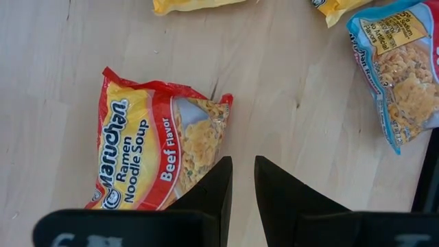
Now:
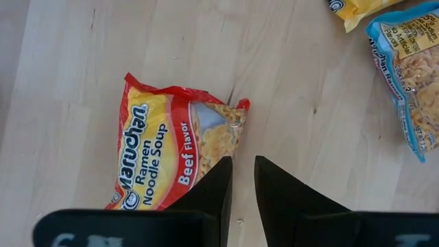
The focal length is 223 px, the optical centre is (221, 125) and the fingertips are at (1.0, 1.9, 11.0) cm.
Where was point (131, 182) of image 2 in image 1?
[112, 179]
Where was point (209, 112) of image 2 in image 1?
[191, 107]
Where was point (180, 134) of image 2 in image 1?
[161, 129]
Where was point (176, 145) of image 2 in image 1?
[158, 141]
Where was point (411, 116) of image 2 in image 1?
[388, 110]
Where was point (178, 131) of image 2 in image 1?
[159, 127]
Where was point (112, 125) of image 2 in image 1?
[91, 123]
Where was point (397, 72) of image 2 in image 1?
[376, 67]
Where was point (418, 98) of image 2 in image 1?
[395, 93]
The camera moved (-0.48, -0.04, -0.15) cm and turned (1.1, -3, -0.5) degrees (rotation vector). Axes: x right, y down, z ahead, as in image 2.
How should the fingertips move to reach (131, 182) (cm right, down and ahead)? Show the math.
Same point in image 1: (112, 179)
Lens distortion: small
Without the rotation = (112, 179) rotated by (-1.1, 3, 0.5) degrees = (125, 181)
Parallax in x = 125 - 131 = -6 px, too small to triangulate
Depth by eye: about 19.1 cm
Right of the camera = (x - centre x) * depth / focal length = (131 - 221) * 19.1 / 223 = -7.7 cm
Down from the camera = (y - centre y) * depth / focal length = (182 - 125) * 19.1 / 223 = 4.9 cm
From the fingertips = (right, down, depth) - fingertips = (-7.7, 4.9, 19.1) - (1.0, 1.9, 11.0) = (-8.7, 3.0, 8.1) cm
Between the fingers? no
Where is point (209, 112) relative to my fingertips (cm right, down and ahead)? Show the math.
Same point in image 1: (191, 107)
Lens distortion: small
Without the rotation = (191, 107) rotated by (-1.1, 3, 0.5) degrees = (203, 111)
Parallax in x = 203 - 209 = -6 px, too small to triangulate
Depth by eye: about 19.2 cm
Right of the camera = (x - centre x) * depth / focal length = (209 - 221) * 19.2 / 223 = -1.0 cm
Down from the camera = (y - centre y) * depth / focal length = (112 - 125) * 19.2 / 223 = -1.1 cm
From the fingertips = (right, down, depth) - fingertips = (-1.0, -1.1, 19.2) - (1.0, 1.9, 11.0) = (-2.0, -3.0, 8.2) cm
Between the fingers? no
